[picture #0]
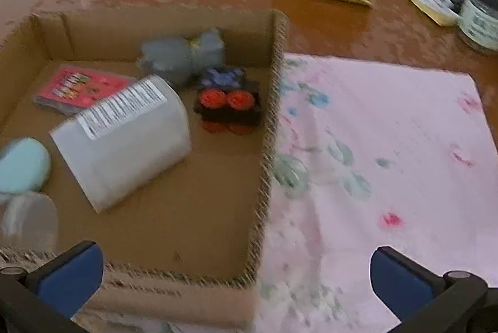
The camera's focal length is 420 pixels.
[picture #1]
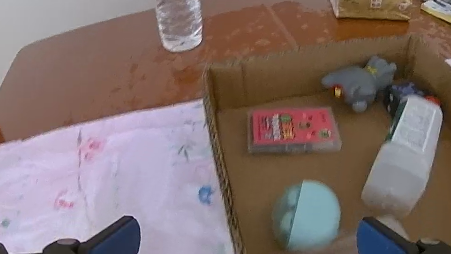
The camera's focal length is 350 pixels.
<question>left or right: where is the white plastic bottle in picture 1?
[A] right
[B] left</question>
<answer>[A] right</answer>
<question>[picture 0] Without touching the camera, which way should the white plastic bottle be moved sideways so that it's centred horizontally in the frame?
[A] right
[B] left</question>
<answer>[A] right</answer>
